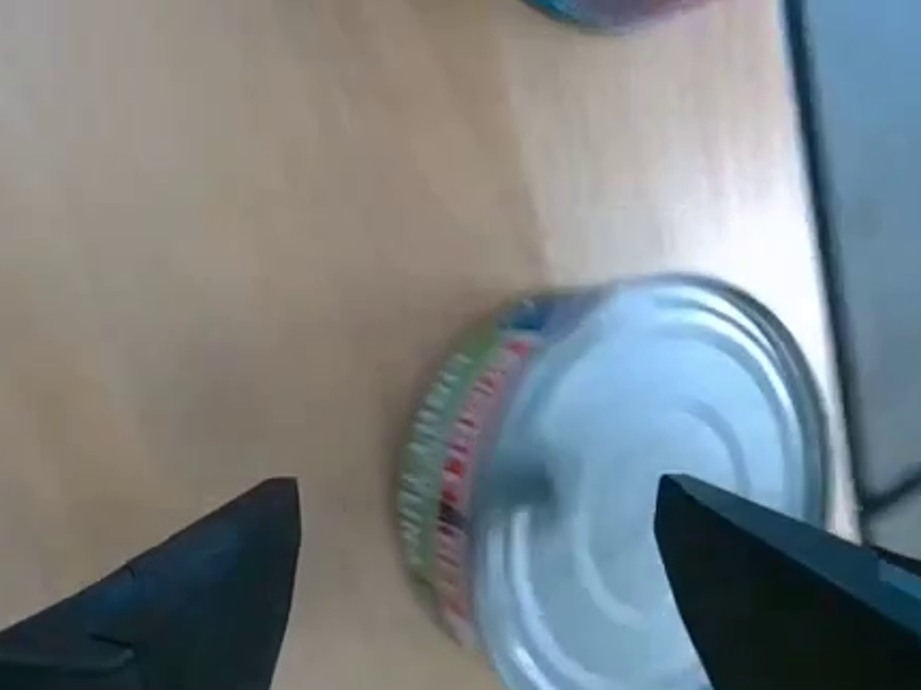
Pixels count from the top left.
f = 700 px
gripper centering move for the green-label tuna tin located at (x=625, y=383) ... Right 0.03 m, up 0.01 m
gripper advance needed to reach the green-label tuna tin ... 0.02 m
